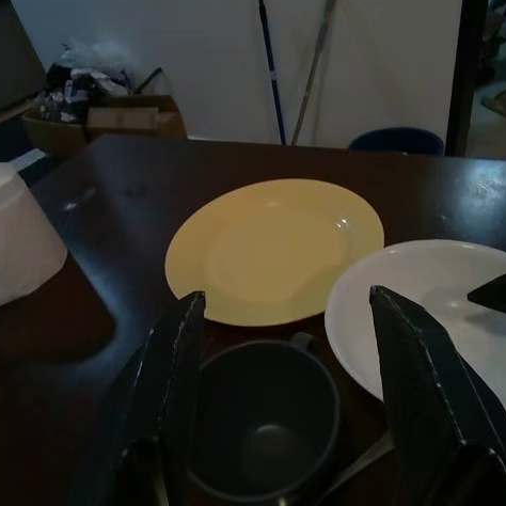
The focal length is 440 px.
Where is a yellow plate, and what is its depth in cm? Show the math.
Pixel: (266, 249)
Edges: (167, 279), (381, 225)
Apparent size = sqrt((381 - 167)**2 + (279 - 225)**2) = 221 px
Actual size ~ 21.2 cm
Depth = focal length * actual size / apparent size = 440 * 21.2 / 221 = 42.2 cm
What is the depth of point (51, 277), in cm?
47.6
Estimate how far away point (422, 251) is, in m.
0.34
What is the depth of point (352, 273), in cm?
33.5
